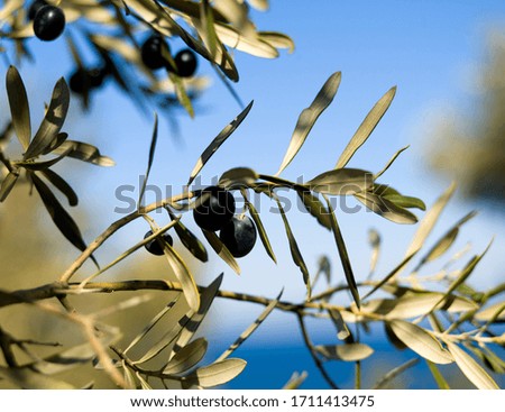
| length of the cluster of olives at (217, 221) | 5 cm |
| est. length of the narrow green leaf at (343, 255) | 5 cm |
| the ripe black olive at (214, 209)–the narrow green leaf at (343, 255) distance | 6 cm |
